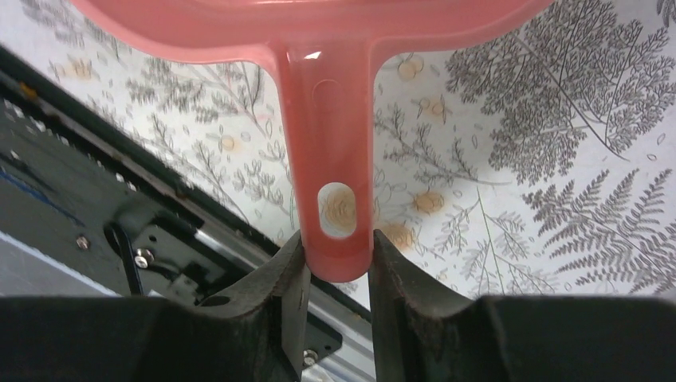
Input: In this picture, how far from the camera is the spot at pixel (366, 297)?
Output: about 296 millimetres
Input: Distance of the spot at pixel (650, 200) from the lens?
Output: about 232 millimetres
Input: I want to know how far the spot at pixel (334, 132) is from the camera.
Output: about 97 millimetres
Input: Which is nearer to the camera, would you say: the spot at pixel (393, 157) or the spot at pixel (150, 263)?
Output: the spot at pixel (393, 157)
Input: How far is it from the spot at pixel (132, 74) over to the spot at pixel (150, 263)?
Output: about 152 millimetres
Input: Tell me if the spot at pixel (237, 146) is nearer to the camera than 96 millimetres.
Output: no
Input: distance from camera to the spot at pixel (132, 74)?
Output: about 210 millimetres
